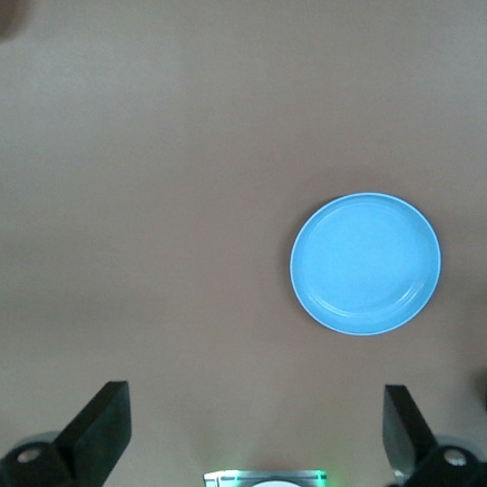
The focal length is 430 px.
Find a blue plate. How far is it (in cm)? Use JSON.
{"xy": [367, 252], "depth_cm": 58.3}
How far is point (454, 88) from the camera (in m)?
0.534
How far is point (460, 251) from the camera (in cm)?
58.8
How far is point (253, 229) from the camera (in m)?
0.583
